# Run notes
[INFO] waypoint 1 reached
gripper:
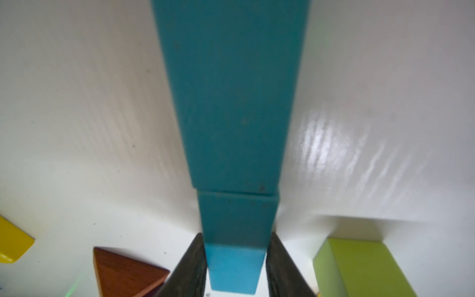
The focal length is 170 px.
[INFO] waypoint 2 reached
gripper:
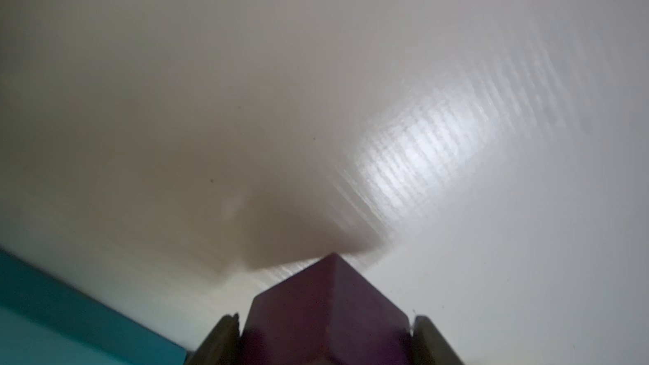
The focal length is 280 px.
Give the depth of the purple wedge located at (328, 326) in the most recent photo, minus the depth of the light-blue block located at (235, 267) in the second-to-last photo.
-0.023 m.
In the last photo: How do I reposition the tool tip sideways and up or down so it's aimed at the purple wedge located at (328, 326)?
Right 0.001 m; up 0.027 m.
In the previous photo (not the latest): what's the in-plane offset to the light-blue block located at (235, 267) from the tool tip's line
Left 0.001 m; down 0.006 m.
